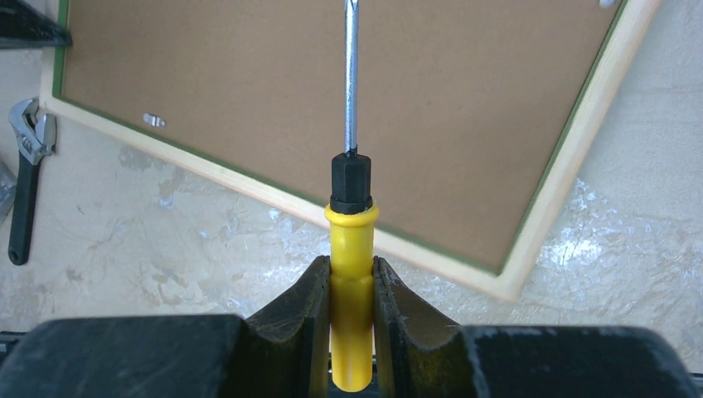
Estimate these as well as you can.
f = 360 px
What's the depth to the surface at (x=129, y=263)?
I'd estimate 35.5 centimetres.
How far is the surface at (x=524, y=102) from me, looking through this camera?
22.0 centimetres or so.
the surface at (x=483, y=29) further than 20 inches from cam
no
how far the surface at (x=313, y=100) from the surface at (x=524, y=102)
Roughly 14.0 centimetres in a straight line.
